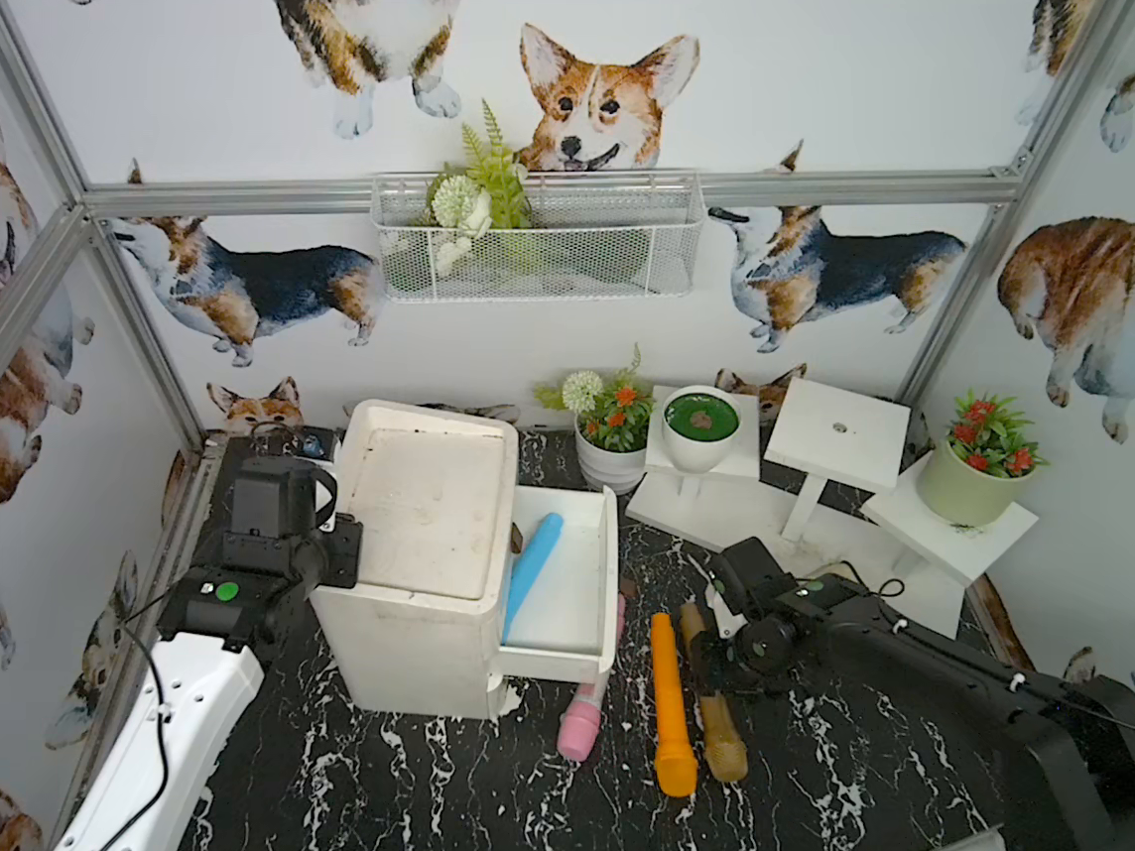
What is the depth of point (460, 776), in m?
0.877
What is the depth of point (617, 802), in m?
0.856
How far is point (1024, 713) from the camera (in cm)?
47.3
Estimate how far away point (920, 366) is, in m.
1.165
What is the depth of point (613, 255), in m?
0.883
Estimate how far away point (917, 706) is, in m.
0.552
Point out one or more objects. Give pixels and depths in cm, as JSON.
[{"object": "green fern with white flower", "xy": [462, 211], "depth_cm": 83.5}, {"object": "green pot red flowers", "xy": [968, 480], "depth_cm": 84.5}, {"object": "white cup green inside", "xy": [699, 425], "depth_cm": 92.5}]
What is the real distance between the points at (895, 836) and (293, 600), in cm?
72.3
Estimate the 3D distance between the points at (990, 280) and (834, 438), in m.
0.370
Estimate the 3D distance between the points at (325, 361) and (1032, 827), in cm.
97.8
